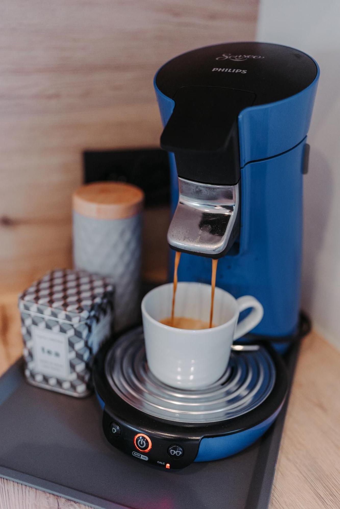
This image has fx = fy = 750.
size winner the philips senseo coffee maker at (231, 225) or the drip tray at (189, 403) = the philips senseo coffee maker
which bigger the coffee dispensing nozzle or the white ceramic jar = the white ceramic jar
the black top cover at (223, 101) width across = 4.9 inches
depth of the philips senseo coffee maker at (231, 225) = 25.5 inches
closer one (the black top cover at (223, 101), the white ceramic jar) = the black top cover
